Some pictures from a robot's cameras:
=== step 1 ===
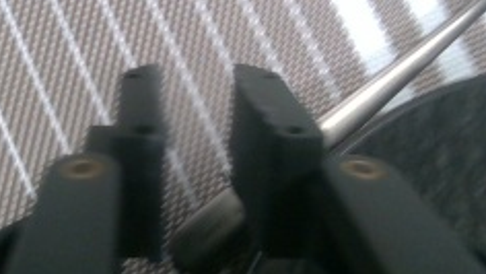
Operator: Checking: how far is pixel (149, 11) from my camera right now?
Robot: Pixel (149, 11) has a depth from the camera of 4.9 in.
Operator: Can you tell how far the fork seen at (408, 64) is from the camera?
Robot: From the lens, the fork seen at (408, 64) is about 5.6 in away.
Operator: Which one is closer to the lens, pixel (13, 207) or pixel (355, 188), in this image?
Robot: The nearer to the camera, of pixel (13, 207) and pixel (355, 188), is pixel (355, 188).
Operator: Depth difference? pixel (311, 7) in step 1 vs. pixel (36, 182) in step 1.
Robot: The offset in depth of pixel (311, 7) in step 1 relative to pixel (36, 182) in step 1 is 1.2 in.
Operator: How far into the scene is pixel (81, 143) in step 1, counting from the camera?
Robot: Looking through the camera, pixel (81, 143) in step 1 is about 4.5 in away.
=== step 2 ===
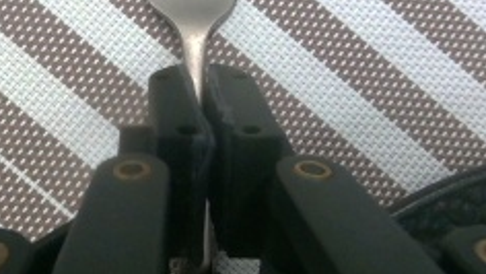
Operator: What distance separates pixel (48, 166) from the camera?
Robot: Along the camera's viewing axis, pixel (48, 166) is 4.0 in out.
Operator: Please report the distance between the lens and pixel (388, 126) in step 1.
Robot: The depth of pixel (388, 126) in step 1 is 4.4 in.
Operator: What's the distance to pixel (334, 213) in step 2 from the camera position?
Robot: Along the camera's viewing axis, pixel (334, 213) in step 2 is 2.8 in out.
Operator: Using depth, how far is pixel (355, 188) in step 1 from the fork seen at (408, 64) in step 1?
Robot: As the crow flies, pixel (355, 188) in step 1 to the fork seen at (408, 64) in step 1 is 3.2 in.
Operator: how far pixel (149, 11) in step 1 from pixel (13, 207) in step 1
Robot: Pixel (149, 11) in step 1 and pixel (13, 207) in step 1 are 2.6 in apart.
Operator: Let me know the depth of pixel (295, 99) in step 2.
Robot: The camera is separated from pixel (295, 99) in step 2 by 4.5 in.
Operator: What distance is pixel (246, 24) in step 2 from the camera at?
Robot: Pixel (246, 24) in step 2 has a depth from the camera of 4.5 in.
